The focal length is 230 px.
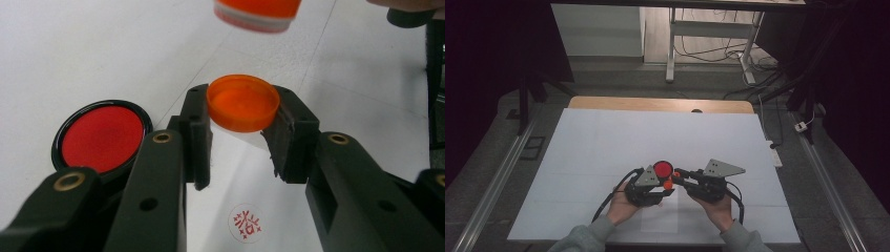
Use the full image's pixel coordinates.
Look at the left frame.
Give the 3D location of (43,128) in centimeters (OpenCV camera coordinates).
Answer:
(-14.2, 0.2, 17.9)

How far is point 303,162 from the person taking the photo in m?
0.085

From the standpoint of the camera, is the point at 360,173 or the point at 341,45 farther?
the point at 341,45

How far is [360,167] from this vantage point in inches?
2.44

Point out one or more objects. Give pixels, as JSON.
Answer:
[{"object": "orange cap", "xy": [241, 103]}]

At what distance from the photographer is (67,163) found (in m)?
0.150

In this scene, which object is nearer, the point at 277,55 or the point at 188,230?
the point at 188,230

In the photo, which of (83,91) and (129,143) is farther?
(83,91)

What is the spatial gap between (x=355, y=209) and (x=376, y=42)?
0.900 feet

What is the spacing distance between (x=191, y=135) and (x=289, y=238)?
0.342 ft

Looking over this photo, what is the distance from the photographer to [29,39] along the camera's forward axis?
238mm

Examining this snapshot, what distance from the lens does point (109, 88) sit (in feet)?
0.669

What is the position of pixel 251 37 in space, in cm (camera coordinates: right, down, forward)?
(3.2, -9.8, 25.2)

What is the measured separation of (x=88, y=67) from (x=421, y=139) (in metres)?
0.300

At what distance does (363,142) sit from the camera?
181mm

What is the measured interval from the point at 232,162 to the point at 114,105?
10.1 cm

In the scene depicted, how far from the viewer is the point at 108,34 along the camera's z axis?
24.7cm

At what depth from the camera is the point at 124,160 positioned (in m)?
0.153
